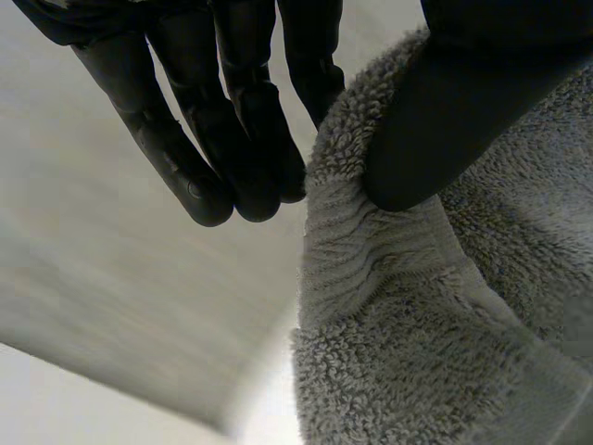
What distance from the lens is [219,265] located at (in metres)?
0.559

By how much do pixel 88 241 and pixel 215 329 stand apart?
226 millimetres

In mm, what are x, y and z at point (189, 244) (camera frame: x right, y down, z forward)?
(-160, 28, 541)

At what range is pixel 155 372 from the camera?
55.9cm

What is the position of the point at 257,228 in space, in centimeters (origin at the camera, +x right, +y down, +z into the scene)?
(-6.3, 0.5, 56.7)

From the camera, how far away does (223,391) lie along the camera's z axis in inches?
23.52

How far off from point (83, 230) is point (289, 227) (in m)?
0.293

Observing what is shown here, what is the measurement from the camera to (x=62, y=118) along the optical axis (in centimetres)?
45.8

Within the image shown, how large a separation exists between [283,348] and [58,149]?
0.443 metres

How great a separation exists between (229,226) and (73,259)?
0.710ft

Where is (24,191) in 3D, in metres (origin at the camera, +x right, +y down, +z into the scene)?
(-0.350, -0.044, 0.462)

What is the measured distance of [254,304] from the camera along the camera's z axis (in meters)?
0.586

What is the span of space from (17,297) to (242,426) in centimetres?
40.0

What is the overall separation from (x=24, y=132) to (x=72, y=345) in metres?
0.296

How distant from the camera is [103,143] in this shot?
1.574ft

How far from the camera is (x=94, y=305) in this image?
1.688 feet

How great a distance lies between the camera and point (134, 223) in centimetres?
51.3

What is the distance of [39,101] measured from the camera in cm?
44.7
